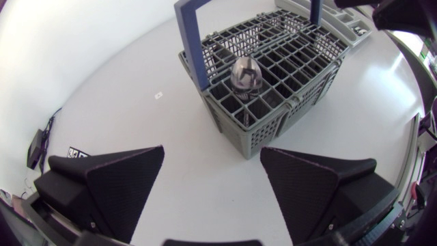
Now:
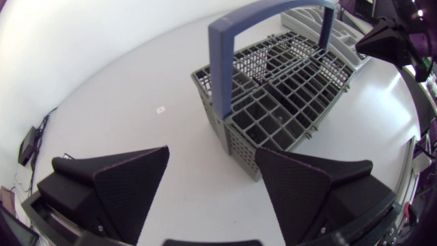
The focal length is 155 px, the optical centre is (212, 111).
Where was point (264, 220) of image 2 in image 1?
[262, 198]
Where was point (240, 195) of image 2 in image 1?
[236, 173]
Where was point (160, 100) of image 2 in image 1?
[157, 86]
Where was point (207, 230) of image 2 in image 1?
[206, 210]
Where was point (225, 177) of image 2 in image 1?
[221, 155]
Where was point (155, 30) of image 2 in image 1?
[150, 22]
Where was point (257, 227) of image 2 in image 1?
[255, 206]
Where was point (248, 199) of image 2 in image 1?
[245, 177]
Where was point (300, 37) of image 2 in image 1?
[291, 14]
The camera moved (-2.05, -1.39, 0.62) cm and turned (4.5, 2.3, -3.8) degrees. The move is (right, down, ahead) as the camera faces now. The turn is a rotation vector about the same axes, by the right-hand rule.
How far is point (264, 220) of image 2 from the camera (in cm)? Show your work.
Match in image 1: (262, 198)
Lens distortion: too large to triangulate
Depth ≈ 17.7 cm
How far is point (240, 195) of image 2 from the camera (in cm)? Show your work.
Match in image 1: (236, 173)
Lens distortion: too large to triangulate
Depth ≈ 20.7 cm
